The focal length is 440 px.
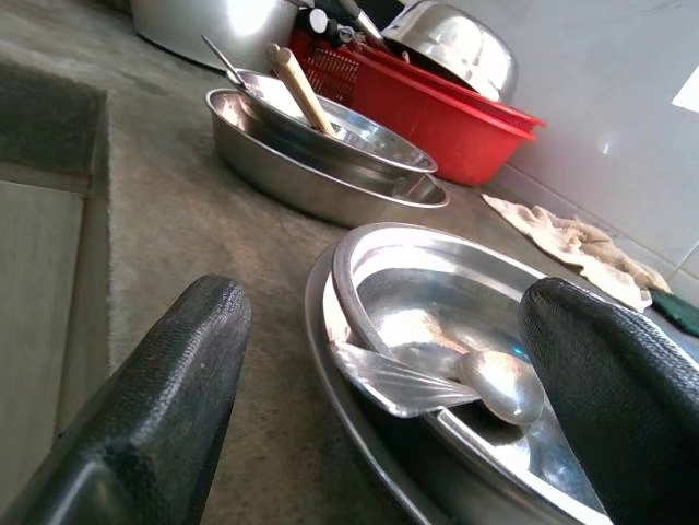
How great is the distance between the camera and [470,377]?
0.556 ft

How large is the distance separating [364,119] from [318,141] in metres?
0.133

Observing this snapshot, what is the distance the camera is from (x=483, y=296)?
0.207m

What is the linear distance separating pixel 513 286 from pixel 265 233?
0.417ft

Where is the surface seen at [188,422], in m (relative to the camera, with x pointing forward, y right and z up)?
(0.064, -0.024, -0.024)

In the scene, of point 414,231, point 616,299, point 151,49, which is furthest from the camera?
point 151,49

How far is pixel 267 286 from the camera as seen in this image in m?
0.193

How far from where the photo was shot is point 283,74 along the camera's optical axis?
0.191m

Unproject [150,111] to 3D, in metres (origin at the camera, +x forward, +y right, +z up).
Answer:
(0.333, -0.152, 0.110)

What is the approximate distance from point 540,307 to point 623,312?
1.8cm

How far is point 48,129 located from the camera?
0.336m

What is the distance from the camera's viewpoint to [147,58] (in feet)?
1.559

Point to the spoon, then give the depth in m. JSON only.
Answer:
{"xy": [505, 387], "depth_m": 0.167}

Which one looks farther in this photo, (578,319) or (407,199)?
(407,199)

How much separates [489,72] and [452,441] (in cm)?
53.8

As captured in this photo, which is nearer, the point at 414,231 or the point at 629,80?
the point at 414,231

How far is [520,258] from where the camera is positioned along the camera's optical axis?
0.412 metres

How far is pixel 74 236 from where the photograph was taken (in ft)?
1.291
